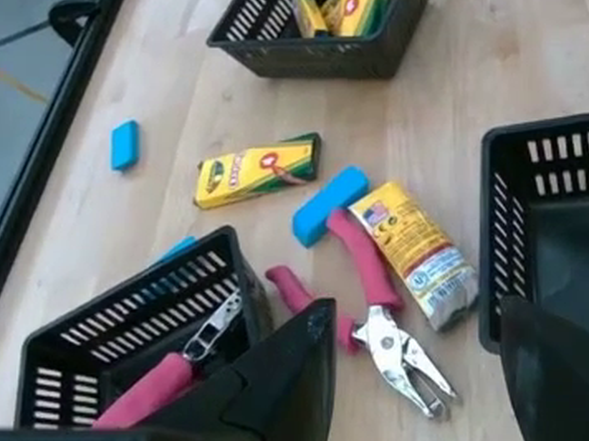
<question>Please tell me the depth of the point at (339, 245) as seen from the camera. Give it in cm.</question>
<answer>33.5 centimeters</answer>
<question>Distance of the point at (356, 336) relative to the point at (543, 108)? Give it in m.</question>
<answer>0.177 meters</answer>
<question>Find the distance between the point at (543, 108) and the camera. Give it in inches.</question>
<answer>12.2 inches</answer>
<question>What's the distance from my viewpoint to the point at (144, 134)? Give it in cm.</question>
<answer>50.9 centimeters</answer>
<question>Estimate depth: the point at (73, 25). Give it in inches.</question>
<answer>26.8 inches</answer>
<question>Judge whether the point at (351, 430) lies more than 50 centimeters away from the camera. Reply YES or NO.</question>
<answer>NO</answer>
